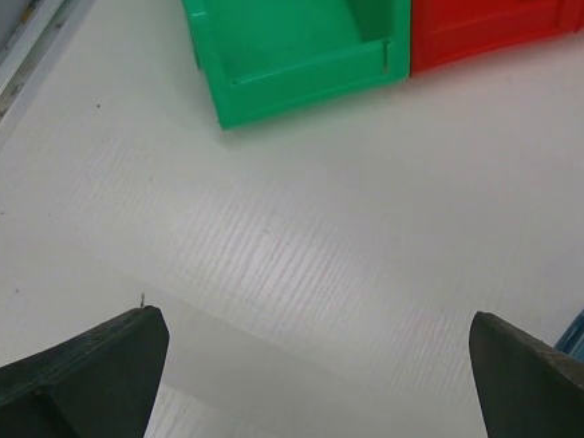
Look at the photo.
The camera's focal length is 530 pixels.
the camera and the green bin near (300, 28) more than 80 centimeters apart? No
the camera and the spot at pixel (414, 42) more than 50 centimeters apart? No
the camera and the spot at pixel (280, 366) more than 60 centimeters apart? No
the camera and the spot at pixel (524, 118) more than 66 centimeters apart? No
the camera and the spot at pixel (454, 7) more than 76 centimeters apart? No
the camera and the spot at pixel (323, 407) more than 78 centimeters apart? No
